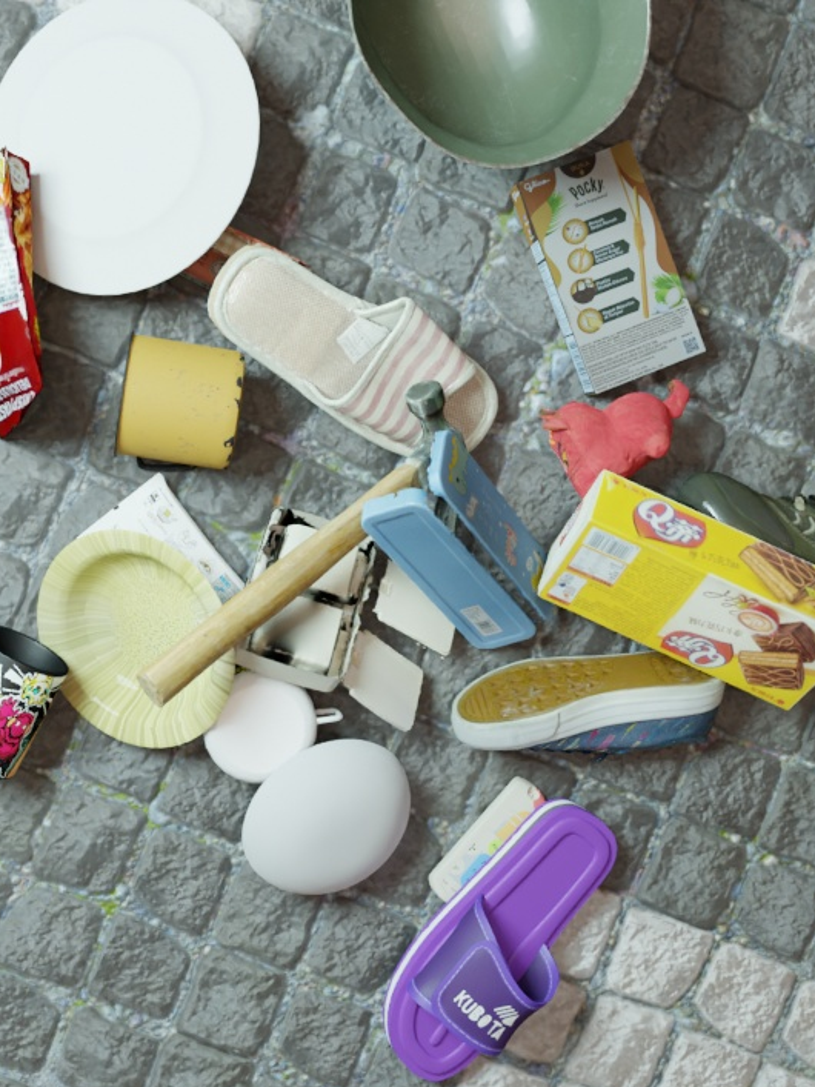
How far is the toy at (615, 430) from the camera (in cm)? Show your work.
Opposite edges: (551, 446), (690, 393)
Physical size across the view ≈ 12.3 cm
Size in pixels = √((690 − 551)² + (446 − 393)²) = 149 px
Focal length ≈ 1410 px
Distance from the camera = focal length × physical size / size in pixels = 1410 × 12.3 / 149 = 116.4 cm
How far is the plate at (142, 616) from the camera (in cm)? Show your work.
Opposite edges: (135, 532), (135, 746)
Physical size across the view ≈ 17.4 cm
Size in pixels = 746 − 532 = 214 px
Distance from the camera = focal length × physical size / size in pixels = 1410 × 17.4 / 214 = 114.6 cm
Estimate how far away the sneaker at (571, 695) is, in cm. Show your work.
Opposite edges: (451, 713), (723, 695)
Physical size across the view ≈ 23.0 cm
Size in pixels = √((723 − 451)² + (713 − 695)²) = 273 px
Distance from the camera = focal length × physical size / size in pixels = 1410 × 23.0 / 273 = 118.8 cm
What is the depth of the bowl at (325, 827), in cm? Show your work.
Opposite edges: (244, 816), (409, 816)
Physical size across the view ≈ 13.5 cm
Size in pixels = 409 − 244 = 165 px
Distance from the camera = focal length × physical size / size in pixels = 1410 × 13.5 / 165 = 115.4 cm
